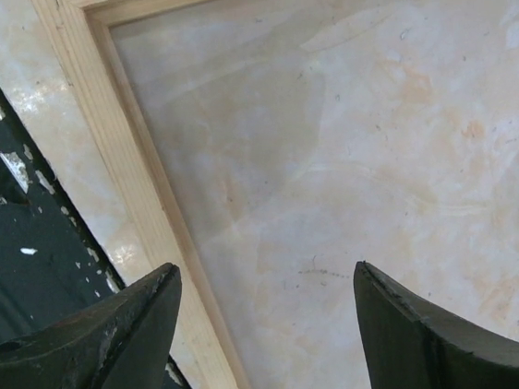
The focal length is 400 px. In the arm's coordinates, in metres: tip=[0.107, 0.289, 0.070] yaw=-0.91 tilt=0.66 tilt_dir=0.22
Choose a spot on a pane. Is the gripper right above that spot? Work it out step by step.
Pane: pixel (419, 134)
Where the gripper would land: (231, 224)
Error right in the image ~ 0.105 m
Error up in the image ~ 0.044 m
Image right, in the arm's axes = (cos(yaw), sin(yaw)) = (cos(-0.91), sin(-0.91)) = (0.614, -0.790)
Image up, in the arm's axes = (-sin(yaw), cos(yaw)) = (0.790, 0.614)
Move = error right * image right + error up * image up = 0.105 * (0.614, -0.790) + 0.044 * (0.790, 0.614) = (0.099, -0.056) m
Goal = tip + move = (0.107, 0.289) + (0.099, -0.056) = (0.206, 0.233) m
Distance to move = sqrt(0.099**2 + (-0.056)**2) = 0.114 m
Lined up (within 0.02 m)? 0.114 >= 0.02, so no
